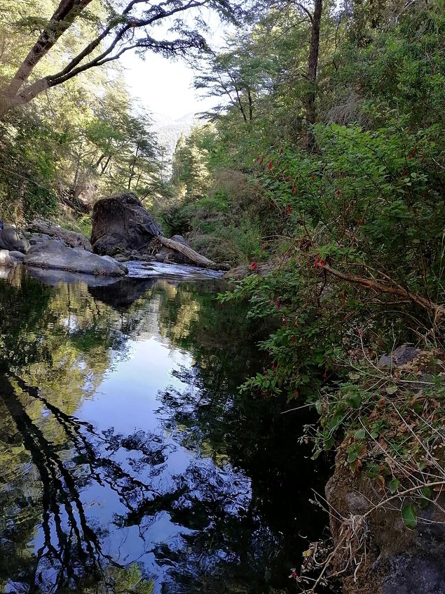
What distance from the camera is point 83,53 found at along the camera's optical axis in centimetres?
1363

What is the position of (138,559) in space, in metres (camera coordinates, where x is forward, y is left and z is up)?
(2.87, 0.59, -1.83)

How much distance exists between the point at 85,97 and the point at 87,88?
2670 mm

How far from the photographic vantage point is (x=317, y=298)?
3653mm

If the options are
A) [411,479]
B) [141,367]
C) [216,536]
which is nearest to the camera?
[411,479]

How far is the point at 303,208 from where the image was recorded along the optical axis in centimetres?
387

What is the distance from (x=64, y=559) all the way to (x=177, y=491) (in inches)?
46.9

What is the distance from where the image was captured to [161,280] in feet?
64.7

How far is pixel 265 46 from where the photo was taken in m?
18.0

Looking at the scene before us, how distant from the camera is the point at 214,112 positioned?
28.1m

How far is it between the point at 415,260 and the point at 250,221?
15668 mm

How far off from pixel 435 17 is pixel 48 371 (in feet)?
20.9

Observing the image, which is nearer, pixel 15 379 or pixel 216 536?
pixel 216 536

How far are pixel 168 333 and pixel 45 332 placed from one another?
2690mm

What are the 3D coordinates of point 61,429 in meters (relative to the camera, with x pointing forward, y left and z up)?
(4.50, 1.75, -1.43)

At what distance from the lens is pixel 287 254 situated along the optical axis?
3916 mm

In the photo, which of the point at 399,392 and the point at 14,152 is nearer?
the point at 399,392

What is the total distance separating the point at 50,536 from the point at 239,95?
26.9 m

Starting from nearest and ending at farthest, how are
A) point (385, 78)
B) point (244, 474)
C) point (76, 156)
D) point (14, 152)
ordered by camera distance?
1. point (244, 474)
2. point (385, 78)
3. point (14, 152)
4. point (76, 156)

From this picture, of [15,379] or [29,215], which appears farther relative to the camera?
[29,215]

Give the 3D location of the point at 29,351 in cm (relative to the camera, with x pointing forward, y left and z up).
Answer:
(693, 320, -90)

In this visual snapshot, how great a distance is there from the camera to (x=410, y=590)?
2181mm

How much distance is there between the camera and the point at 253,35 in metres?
23.8
